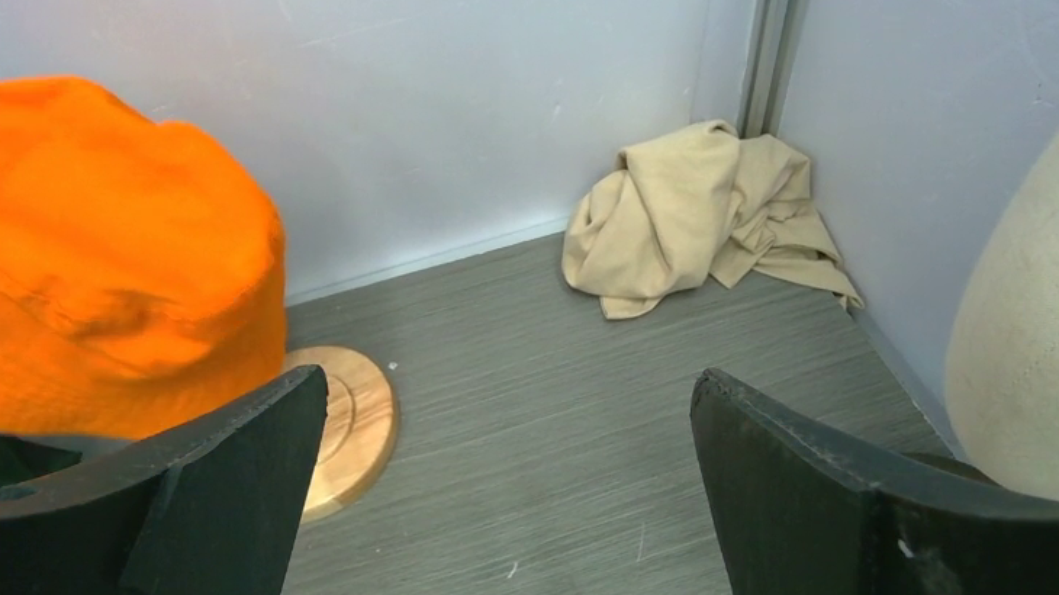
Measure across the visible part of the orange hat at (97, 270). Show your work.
Actual size ≈ 19.2 cm
Edge pixels: (97, 86), (97, 434)
Size in the image = 434 - 86 = 348 px
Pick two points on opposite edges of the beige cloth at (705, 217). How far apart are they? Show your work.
Actual size ≈ 23.2 cm
Edge pixels: (569, 225), (816, 211)
Size in the image = √((816 - 569)² + (225 - 211)²) = 247 px
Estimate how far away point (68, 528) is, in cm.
6.5
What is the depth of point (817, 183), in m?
0.576
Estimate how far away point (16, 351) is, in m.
0.320
